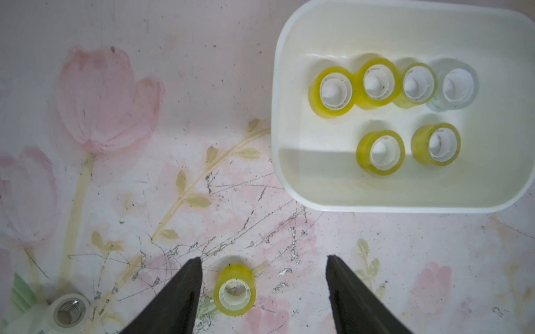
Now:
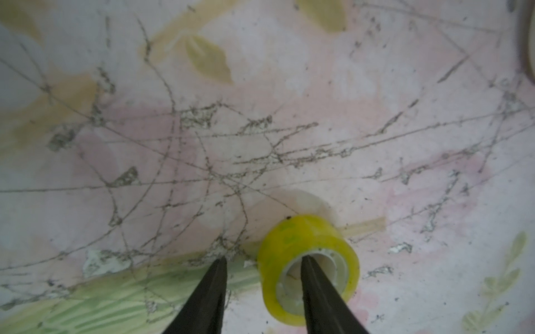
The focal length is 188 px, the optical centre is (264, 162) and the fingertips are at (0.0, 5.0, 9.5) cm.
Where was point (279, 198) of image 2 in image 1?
[213, 269]
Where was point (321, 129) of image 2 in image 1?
[218, 237]
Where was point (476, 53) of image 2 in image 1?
[269, 183]
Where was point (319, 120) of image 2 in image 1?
[215, 235]
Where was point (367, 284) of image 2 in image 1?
[276, 295]
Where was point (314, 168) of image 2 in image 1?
[222, 252]
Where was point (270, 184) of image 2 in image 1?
[207, 265]
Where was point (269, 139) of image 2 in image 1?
[199, 249]
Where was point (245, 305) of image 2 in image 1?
[219, 321]
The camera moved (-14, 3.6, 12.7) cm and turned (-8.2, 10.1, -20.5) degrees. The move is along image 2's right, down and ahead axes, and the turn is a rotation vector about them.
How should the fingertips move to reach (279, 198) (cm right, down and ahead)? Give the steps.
Match in image 1: (213, 269)
Lens distortion: small
With the camera's turn undone = (213, 269) rotated by (8.2, -10.1, 20.5) degrees = (149, 213)
Shift in x = 149 − 279 = -130 px
Pixels from centre = 149 − 264 = -115 px
Depth = (focal length × move right − pixels from centre × move ahead) ÷ shift = (188 × (-14) − (-115) × 12.7) ÷ (-130) = (-2632 − (-1460.5)) ÷ (-130) = -1171.5 ÷ (-130) = 9.0 cm
Right of the camera = (x − centre x) × depth ÷ focal length = (279 − 264) × 9.0 ÷ 188 = 0.7 cm
Down from the camera = (y − centre y) × depth ÷ focal length = (198 − 162) × 9.0 ÷ 188 = 1.7 cm
Offset = (right, down, depth) − fingertips = (0.7, 1.7, 9.0) − (0.0, 5.0, 9.5) = (0.7, -3.3, -0.5) cm
Would the fingertips close on that exact spot? no
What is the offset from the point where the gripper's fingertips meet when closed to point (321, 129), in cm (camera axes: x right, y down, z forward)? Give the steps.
Match in image 1: (218, 237)
Lens distortion: small
With the camera's turn undone = (218, 237) rotated by (8.2, -10.1, 20.5) degrees = (164, 185)
Shift in x = 164 − 321 = -157 px
Pixels from centre = 164 − 264 = -100 px
Depth = (focal length × move right − pixels from centre × move ahead) ÷ shift = (188 × (-14) − (-100) × 12.7) ÷ (-157) = (-2632 − (-1270)) ÷ (-157) = -1362 ÷ (-157) = 8.7 cm
Right of the camera = (x − centre x) × depth ÷ focal length = (321 − 264) × 8.7 ÷ 188 = 2.6 cm
Down from the camera = (y − centre y) × depth ÷ focal length = (129 − 162) × 8.7 ÷ 188 = -1.5 cm
Offset = (right, down, depth) − fingertips = (2.6, -1.5, 8.7) − (0.0, 5.0, 9.5) = (2.6, -6.5, -0.8) cm
Would the fingertips close on that exact spot? no
